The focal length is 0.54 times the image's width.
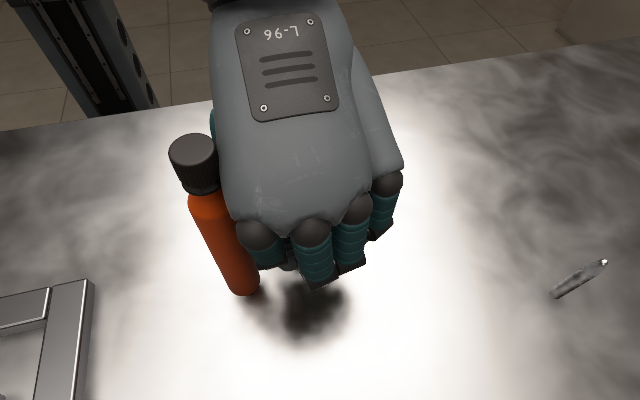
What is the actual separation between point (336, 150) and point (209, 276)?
15.4 centimetres

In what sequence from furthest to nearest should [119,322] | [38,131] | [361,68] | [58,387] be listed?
[38,131], [119,322], [58,387], [361,68]

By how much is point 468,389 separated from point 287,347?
0.110 metres

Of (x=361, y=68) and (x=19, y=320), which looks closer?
(x=361, y=68)

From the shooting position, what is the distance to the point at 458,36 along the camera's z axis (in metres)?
2.123

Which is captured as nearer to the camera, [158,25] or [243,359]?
[243,359]

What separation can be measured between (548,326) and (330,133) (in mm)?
203

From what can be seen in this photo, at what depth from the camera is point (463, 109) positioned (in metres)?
0.349

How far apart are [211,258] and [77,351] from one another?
3.58 inches

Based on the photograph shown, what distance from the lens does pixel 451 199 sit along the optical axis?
0.285 m

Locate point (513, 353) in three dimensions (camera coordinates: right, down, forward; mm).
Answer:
(120, 95, 218)

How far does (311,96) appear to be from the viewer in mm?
133

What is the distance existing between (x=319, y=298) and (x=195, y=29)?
7.496 feet

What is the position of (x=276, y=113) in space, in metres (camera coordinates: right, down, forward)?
(-0.016, -0.032, 0.130)

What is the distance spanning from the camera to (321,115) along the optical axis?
0.439 feet

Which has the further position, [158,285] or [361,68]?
[158,285]

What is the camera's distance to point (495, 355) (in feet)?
0.713

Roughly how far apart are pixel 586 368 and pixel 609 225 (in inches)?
4.73

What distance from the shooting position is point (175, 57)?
76.27 inches

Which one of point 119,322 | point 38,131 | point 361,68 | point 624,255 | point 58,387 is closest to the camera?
point 361,68

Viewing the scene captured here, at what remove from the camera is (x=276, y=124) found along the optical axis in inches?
5.15

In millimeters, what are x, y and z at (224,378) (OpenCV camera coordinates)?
(-56, 105, 207)

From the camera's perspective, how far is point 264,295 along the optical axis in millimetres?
236
